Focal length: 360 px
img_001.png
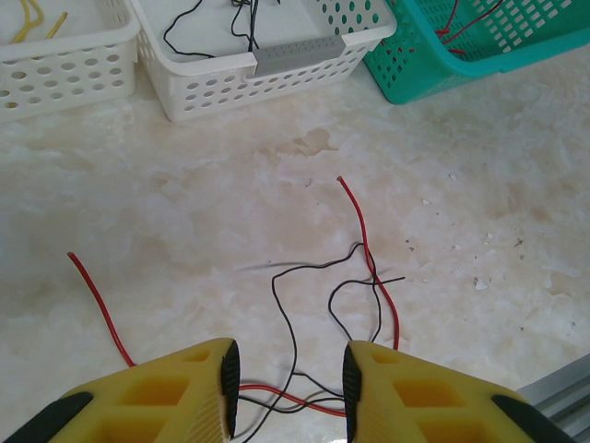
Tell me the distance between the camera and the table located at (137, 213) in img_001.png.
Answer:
28.2 cm.
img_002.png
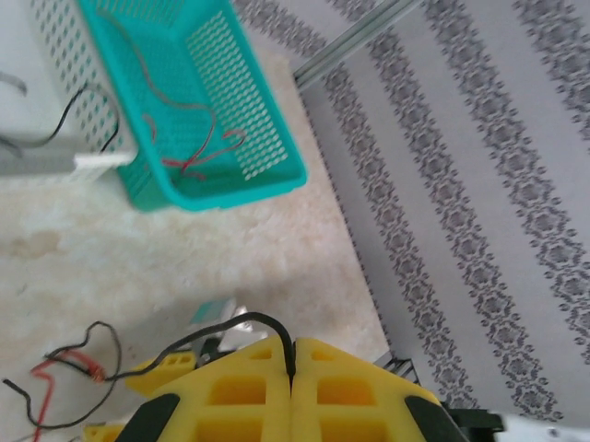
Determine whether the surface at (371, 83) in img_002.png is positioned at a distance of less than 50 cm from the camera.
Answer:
No.
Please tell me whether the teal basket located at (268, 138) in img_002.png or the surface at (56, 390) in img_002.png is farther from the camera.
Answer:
The teal basket located at (268, 138) in img_002.png.
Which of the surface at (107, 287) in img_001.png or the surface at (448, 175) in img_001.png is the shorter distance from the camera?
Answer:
The surface at (107, 287) in img_001.png.
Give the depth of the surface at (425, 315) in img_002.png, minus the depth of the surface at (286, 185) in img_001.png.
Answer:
44.6 cm.
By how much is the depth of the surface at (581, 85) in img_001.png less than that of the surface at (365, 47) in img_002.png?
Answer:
32.8 cm.
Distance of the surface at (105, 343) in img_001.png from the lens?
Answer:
24.9 cm.
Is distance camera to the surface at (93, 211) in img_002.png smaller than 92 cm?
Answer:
Yes.
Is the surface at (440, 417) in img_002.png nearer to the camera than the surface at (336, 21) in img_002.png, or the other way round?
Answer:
The surface at (440, 417) in img_002.png.
